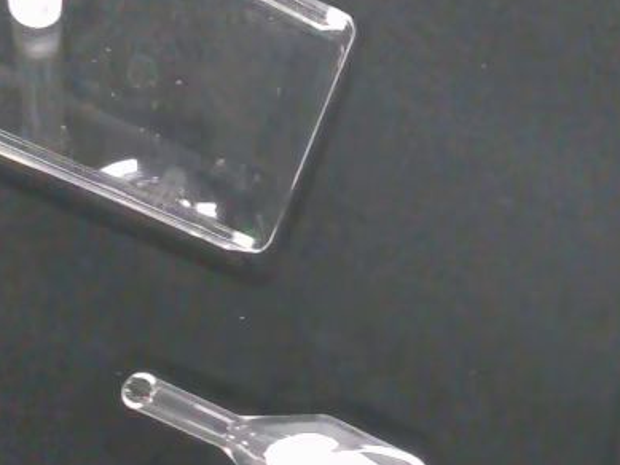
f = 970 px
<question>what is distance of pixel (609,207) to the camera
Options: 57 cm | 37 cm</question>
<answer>37 cm</answer>
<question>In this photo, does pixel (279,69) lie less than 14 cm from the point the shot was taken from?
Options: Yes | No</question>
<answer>No</answer>
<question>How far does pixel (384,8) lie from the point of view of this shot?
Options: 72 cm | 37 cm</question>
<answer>37 cm</answer>
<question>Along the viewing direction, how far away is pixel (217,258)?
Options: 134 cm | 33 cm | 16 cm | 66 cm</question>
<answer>33 cm</answer>
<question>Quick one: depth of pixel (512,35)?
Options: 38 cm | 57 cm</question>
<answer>38 cm</answer>
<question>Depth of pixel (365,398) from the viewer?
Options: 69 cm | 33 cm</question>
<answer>33 cm</answer>
